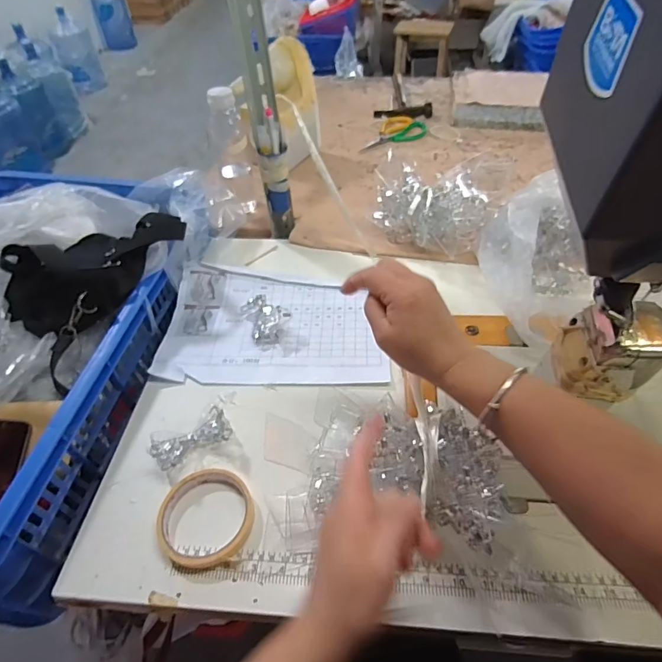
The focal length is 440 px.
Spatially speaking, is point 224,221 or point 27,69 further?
point 27,69

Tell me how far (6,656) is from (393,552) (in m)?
1.078

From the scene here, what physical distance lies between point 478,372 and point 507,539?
174mm

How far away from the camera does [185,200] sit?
659 millimetres

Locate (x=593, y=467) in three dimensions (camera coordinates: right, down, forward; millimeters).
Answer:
(165, 86, 276)

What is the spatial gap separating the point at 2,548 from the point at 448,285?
1.902 ft

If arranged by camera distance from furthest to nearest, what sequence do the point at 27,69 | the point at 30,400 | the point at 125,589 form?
the point at 27,69 > the point at 30,400 > the point at 125,589

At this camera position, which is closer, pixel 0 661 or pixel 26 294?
pixel 26 294

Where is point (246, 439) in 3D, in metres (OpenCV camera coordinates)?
(-0.093, 0.120, 0.491)

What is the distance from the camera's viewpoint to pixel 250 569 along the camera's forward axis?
0.401 meters

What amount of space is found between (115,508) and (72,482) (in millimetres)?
80

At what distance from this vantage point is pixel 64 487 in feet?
1.560

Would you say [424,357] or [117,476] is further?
[117,476]

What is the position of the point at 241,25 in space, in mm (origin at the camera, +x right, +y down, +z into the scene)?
(-107, -367, 538)

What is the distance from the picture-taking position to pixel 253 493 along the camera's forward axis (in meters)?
0.445

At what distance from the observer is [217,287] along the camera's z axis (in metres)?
0.646

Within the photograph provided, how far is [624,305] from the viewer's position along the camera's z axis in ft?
1.000

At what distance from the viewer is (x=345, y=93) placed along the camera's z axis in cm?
113.2

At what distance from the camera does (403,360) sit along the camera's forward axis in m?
0.361

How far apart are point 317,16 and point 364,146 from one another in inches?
71.47

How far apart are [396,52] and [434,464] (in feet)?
8.203

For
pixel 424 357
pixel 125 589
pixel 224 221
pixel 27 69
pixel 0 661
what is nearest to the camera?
pixel 424 357

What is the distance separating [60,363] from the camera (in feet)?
1.796
